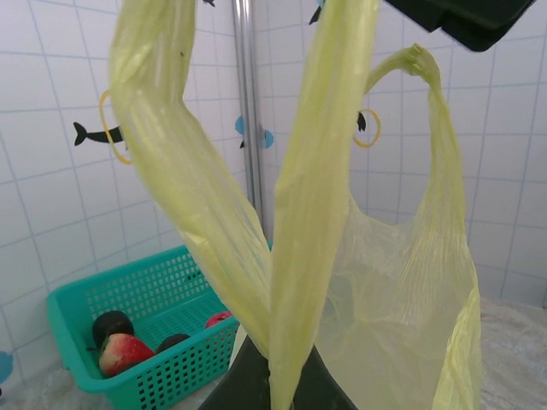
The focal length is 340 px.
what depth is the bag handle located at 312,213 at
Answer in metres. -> 0.081
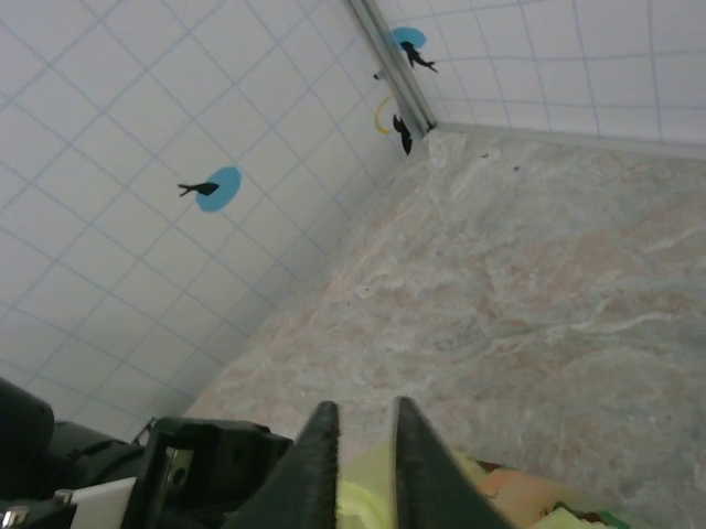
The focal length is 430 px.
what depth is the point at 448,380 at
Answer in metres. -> 0.488
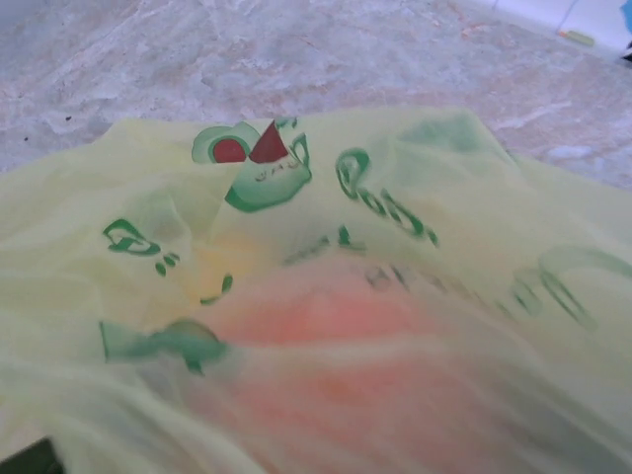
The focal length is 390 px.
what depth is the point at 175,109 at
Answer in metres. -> 0.324
